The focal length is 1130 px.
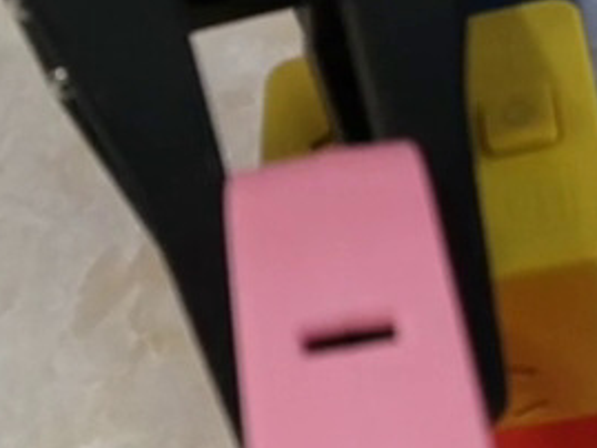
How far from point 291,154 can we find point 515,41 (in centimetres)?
4.3

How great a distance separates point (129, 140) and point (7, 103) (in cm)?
27.5

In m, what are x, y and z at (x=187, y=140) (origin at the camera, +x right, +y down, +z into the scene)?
(-0.011, -0.008, 0.110)

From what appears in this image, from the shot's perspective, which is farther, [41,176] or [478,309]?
[41,176]

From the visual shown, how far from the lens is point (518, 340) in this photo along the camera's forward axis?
17.5 centimetres

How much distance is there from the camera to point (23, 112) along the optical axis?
0.366 metres

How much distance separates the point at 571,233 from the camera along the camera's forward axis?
0.162 m

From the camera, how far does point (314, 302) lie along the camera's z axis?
87 millimetres

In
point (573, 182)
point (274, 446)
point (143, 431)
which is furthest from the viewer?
point (143, 431)

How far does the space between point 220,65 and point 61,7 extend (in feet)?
0.796

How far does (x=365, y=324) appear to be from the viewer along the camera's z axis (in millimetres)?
85

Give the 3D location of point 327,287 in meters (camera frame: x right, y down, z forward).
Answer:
(0.002, 0.005, 0.088)

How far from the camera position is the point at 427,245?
0.089 meters

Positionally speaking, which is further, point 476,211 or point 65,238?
point 65,238

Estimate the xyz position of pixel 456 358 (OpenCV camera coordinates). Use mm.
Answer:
(11, 10, 81)

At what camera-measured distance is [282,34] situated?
351mm

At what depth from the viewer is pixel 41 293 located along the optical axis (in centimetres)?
31.3

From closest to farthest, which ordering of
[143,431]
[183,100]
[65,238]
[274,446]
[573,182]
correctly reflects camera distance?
[274,446] → [183,100] → [573,182] → [143,431] → [65,238]

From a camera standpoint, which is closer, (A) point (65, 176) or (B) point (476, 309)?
(B) point (476, 309)

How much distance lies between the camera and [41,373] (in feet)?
0.970

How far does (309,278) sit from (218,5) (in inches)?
3.41

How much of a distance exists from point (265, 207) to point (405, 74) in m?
0.025

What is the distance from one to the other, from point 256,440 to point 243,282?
1.5cm
